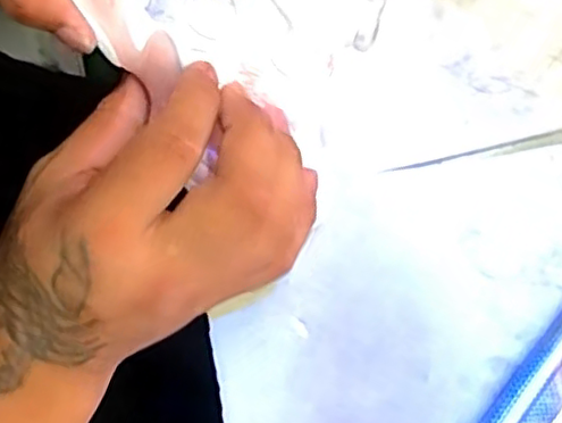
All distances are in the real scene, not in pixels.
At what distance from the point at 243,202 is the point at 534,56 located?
0.814 ft

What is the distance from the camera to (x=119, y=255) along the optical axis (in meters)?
0.25

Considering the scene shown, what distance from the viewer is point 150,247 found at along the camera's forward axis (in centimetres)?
25.6

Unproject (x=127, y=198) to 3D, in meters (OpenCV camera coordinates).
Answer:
(-0.053, -0.004, 0.252)

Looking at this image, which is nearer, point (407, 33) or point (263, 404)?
point (263, 404)

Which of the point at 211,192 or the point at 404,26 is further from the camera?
the point at 404,26

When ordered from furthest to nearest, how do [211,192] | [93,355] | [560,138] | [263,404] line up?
[560,138]
[263,404]
[93,355]
[211,192]

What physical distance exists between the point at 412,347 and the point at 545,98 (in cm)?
16.1

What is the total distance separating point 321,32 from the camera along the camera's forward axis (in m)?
0.29

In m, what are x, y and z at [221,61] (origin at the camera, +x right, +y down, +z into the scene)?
(-0.024, -0.059, 0.292)

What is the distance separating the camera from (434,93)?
0.42 meters

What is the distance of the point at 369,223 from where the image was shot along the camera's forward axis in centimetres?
39.4

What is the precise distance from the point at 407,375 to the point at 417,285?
4.8 centimetres

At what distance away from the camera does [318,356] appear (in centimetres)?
38.1

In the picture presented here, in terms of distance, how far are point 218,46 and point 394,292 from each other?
17.0 centimetres

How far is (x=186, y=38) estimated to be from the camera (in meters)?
0.28

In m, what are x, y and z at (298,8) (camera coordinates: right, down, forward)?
(0.006, -0.077, 0.284)

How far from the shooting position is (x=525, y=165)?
1.344 feet

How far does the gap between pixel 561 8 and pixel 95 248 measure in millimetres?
318

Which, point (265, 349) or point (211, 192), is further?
point (265, 349)

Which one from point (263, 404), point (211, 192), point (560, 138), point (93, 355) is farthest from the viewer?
point (560, 138)

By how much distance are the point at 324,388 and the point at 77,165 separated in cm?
17.4

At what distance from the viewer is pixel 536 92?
0.42m
